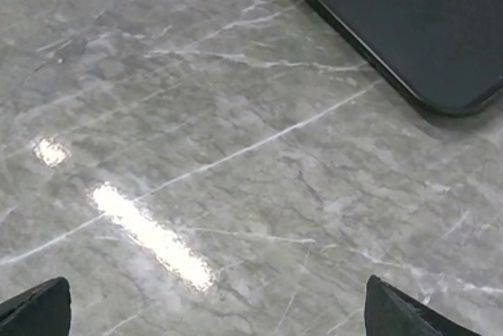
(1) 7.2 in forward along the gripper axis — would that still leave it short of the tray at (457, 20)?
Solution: Yes
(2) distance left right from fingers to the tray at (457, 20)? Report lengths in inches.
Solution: Right by 7.3 in
